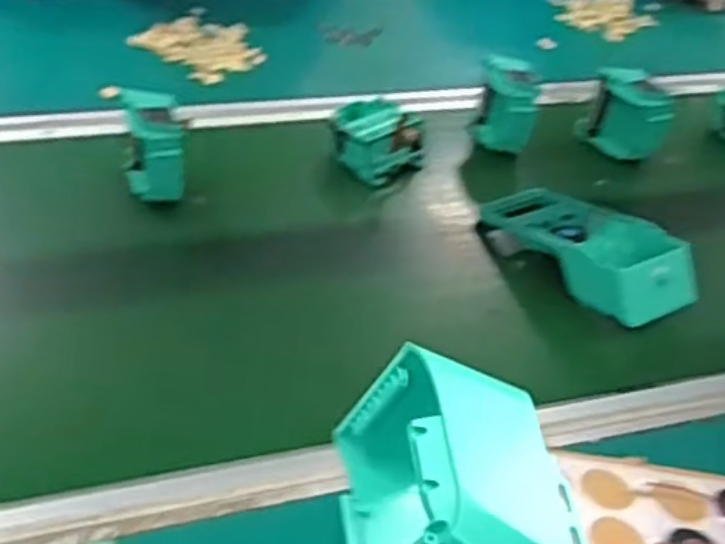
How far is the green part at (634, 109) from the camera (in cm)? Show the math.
Endpoints: (644, 72), (616, 162)
True span ≈ 9.4 cm
Span in the image = √((644 - 616)² + (162 - 72)²) = 94 px
Focal length ≈ 860 px
Depth = focal length · true span / span in the image = 860 · 9.4 / 94 = 86.0 cm
